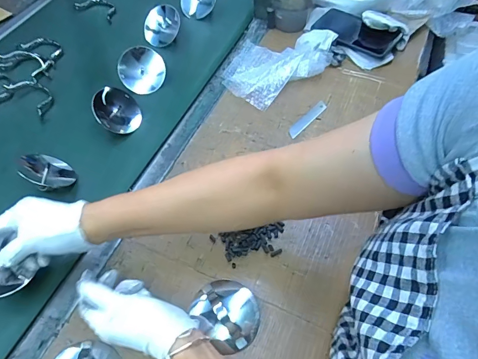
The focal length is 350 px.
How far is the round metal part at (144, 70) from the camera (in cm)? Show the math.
Edge pixels: (117, 70), (166, 70)
True size: about 9.3 cm
Size in pixels = 166 - 117 = 49 px
Depth = focal length * true size / size in pixels = 350 * 9.3 / 49 = 66.4 cm
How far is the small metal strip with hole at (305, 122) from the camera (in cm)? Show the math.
Edge pixels: (289, 135), (325, 103)
True size: about 8.4 cm
Size in pixels = sqrt((325 - 289)^2 + (135 - 103)^2) = 48 px
Depth = focal length * true size / size in pixels = 350 * 8.4 / 48 = 61.2 cm
